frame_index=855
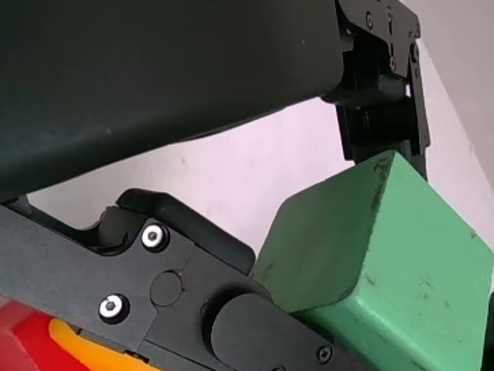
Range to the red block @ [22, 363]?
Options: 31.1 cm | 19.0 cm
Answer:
19.0 cm
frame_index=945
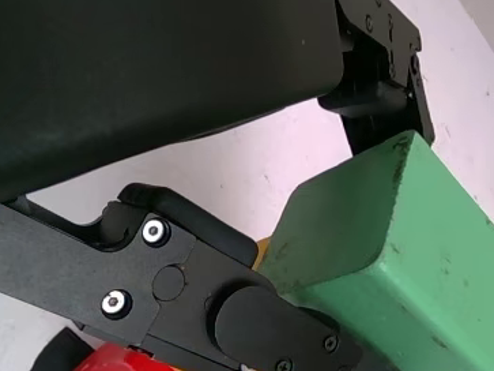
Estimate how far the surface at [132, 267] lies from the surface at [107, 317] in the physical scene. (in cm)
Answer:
0.8 cm
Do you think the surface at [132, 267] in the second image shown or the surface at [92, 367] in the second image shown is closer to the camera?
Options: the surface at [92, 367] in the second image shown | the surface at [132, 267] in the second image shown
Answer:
the surface at [132, 267] in the second image shown
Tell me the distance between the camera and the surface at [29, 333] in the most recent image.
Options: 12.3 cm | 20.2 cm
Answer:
20.2 cm
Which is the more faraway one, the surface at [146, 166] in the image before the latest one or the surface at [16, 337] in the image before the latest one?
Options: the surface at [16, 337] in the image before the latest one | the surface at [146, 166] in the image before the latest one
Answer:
the surface at [146, 166] in the image before the latest one
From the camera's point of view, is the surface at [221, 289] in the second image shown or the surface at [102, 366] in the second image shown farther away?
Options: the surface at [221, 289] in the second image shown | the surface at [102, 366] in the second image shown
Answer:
the surface at [102, 366] in the second image shown
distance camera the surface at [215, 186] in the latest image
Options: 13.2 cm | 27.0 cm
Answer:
27.0 cm
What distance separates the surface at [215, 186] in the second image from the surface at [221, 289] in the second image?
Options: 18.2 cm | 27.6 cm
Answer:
18.2 cm
